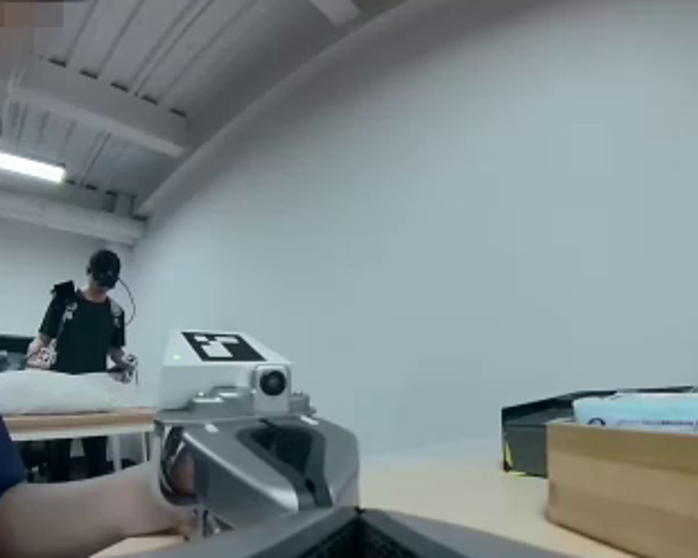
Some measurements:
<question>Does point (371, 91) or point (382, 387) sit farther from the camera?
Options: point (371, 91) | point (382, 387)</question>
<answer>point (371, 91)</answer>
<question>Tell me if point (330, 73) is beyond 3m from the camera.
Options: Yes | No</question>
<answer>No</answer>
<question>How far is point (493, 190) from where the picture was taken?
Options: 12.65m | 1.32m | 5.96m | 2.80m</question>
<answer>1.32m</answer>
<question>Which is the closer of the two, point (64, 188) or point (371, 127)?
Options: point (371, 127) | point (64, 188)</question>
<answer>point (371, 127)</answer>
